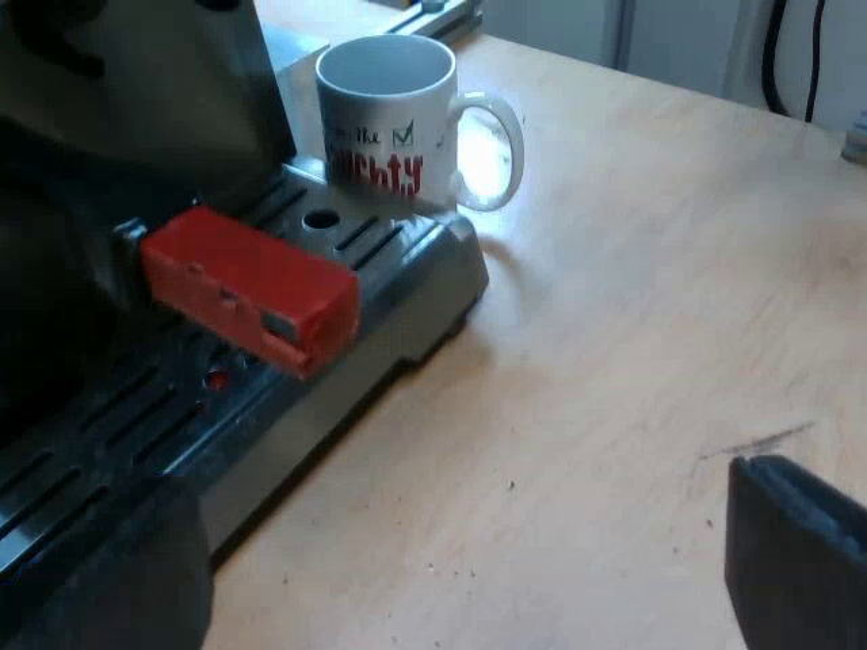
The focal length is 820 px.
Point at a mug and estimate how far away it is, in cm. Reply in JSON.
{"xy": [390, 122], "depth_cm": 44.9}
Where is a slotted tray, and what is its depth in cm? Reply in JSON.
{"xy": [413, 285], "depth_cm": 39.4}
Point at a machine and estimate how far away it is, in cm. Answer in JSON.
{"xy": [149, 81], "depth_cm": 36.2}
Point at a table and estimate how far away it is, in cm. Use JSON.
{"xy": [610, 352], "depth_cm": 43.1}
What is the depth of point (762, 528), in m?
0.106
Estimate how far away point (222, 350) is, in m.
0.356
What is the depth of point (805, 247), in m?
0.495
